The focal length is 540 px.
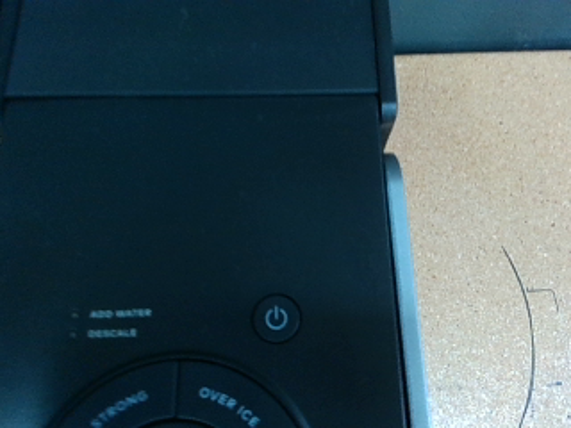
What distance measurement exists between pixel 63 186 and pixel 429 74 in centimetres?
43.2

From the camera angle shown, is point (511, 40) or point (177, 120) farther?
point (511, 40)

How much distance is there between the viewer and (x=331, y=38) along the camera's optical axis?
0.167 m

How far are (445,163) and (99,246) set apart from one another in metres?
0.394

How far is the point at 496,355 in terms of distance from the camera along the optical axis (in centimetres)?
43.3

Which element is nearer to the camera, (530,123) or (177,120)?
(177,120)

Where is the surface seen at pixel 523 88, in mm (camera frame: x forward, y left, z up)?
(514, -214, 117)

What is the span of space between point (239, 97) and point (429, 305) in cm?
32.9

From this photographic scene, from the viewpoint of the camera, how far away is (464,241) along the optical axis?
1.519 feet

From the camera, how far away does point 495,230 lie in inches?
18.39

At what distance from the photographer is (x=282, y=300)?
0.138 metres

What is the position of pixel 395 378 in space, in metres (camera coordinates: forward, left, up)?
(0.133, -0.024, -0.040)

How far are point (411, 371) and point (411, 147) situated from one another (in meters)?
0.379

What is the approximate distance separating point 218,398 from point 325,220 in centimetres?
5.2

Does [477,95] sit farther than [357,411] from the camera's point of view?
Yes

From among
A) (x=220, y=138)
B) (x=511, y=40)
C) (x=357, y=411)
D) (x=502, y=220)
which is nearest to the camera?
(x=357, y=411)

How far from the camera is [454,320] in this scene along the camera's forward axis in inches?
17.36

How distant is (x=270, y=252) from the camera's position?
0.469ft

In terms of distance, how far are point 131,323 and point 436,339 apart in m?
0.344

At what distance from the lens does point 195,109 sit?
0.158 m

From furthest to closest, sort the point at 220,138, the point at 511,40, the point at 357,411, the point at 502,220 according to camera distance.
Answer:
the point at 511,40, the point at 502,220, the point at 220,138, the point at 357,411

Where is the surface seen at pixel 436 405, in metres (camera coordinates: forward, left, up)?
(0.420, -0.108, -0.147)

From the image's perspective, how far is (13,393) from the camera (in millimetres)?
131
